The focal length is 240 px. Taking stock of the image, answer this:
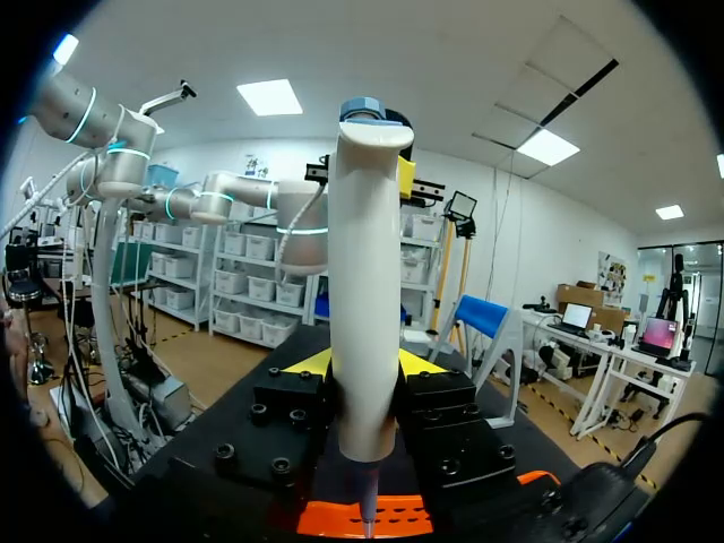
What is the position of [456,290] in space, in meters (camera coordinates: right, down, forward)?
(1.064, 0.299, 2.692)

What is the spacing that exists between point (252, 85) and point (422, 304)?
2995 millimetres

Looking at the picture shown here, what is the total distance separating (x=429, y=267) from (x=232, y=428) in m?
2.475

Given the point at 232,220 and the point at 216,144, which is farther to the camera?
the point at 216,144

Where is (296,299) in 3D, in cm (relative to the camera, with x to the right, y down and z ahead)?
(-69.5, 34.0, 228.9)

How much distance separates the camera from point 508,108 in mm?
1533

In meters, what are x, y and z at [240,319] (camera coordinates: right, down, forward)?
(-1.323, 0.571, 2.206)

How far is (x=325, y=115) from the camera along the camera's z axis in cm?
227.5

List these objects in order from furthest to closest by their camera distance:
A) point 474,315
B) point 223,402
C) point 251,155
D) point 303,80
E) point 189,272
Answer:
point 251,155, point 189,272, point 303,80, point 474,315, point 223,402

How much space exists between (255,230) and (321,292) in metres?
1.154

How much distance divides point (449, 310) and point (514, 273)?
104.3 centimetres

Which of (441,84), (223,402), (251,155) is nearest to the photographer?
(223,402)

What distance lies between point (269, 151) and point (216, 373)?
2.760 meters

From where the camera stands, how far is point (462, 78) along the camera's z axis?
1362mm

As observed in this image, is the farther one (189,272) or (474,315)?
(189,272)

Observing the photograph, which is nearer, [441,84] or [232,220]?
[441,84]

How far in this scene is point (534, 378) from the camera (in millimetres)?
1439

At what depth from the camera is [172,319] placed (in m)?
2.267

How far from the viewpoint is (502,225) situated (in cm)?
272.8

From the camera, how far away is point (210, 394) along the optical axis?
1256mm

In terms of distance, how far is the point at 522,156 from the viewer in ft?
7.365

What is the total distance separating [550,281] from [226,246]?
13.907 feet

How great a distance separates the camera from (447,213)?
2.016 meters
